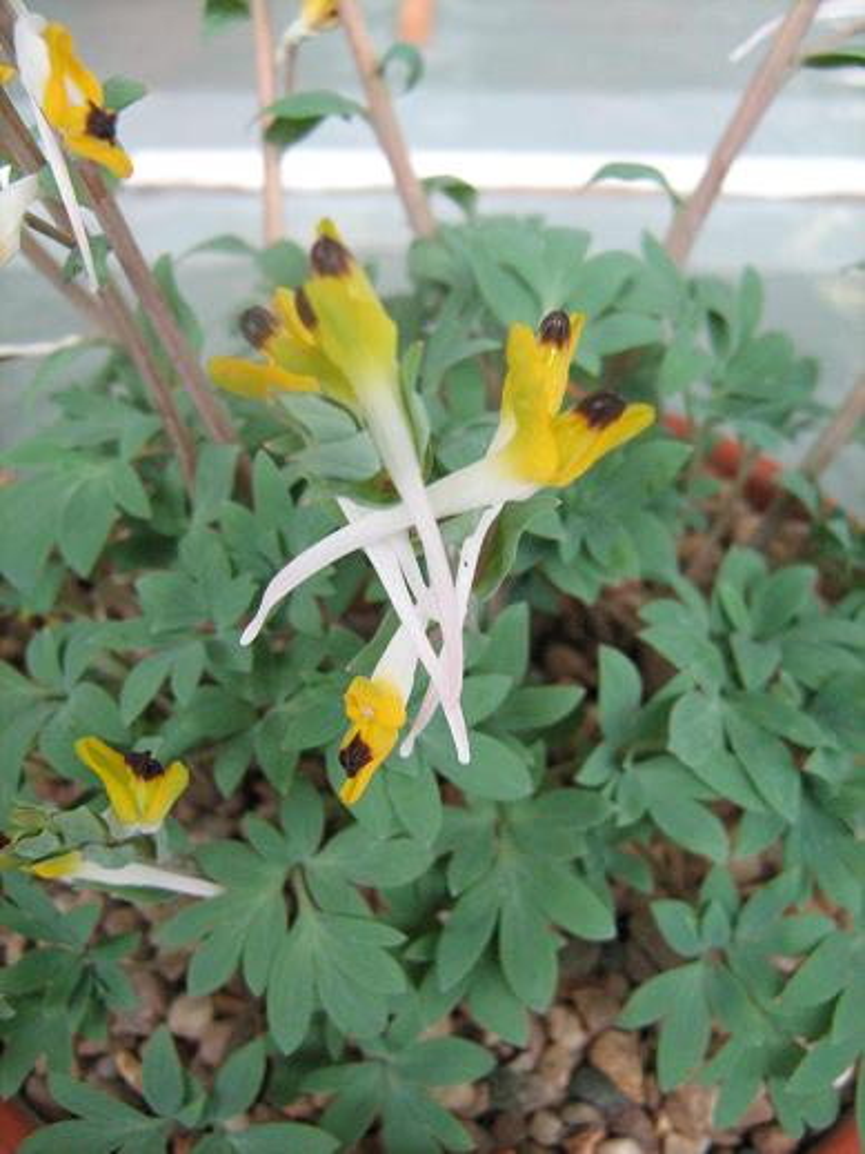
Question: Identify the one closer to the camera: the yellow flower at pixel [541, 414] or the small pebble at pixel [619, 1061].
Options: the yellow flower | the small pebble
Answer: the yellow flower

Question: Longest visible extent of the yellow petal at pixel [350, 314]?
Answer: 1.2 cm

Question: I'm about to grab the yellow flower at pixel [541, 414]. How wide is it?
Answer: 1.2 cm

